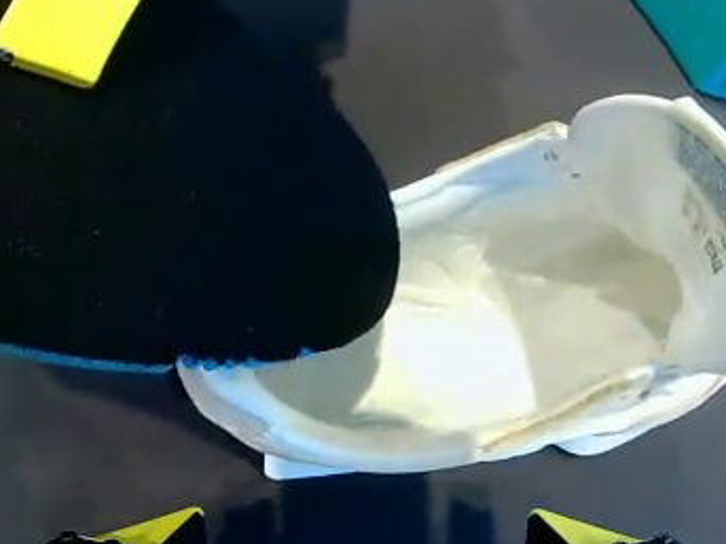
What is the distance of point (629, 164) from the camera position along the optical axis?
4.22 inches

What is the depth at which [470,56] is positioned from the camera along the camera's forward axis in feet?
0.939

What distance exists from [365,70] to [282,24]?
84mm

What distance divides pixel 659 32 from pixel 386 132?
0.320 m

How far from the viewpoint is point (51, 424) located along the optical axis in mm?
194

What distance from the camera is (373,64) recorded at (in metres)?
0.280

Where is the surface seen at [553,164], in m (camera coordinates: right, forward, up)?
(0.057, 0.125, 0.035)

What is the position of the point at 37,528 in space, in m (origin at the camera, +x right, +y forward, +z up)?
(-0.190, 0.172, -0.134)

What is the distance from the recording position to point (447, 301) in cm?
18.9

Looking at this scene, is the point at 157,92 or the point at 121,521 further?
the point at 121,521

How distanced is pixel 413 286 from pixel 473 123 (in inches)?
5.32

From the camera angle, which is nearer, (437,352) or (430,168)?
(437,352)

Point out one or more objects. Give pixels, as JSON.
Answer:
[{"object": "white shoe", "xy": [564, 291]}]

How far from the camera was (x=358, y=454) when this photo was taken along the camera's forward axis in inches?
4.42

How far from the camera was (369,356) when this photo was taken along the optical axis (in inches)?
6.90

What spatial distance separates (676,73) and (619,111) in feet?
1.123

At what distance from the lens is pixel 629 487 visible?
186 mm

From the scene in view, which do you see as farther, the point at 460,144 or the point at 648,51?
the point at 648,51
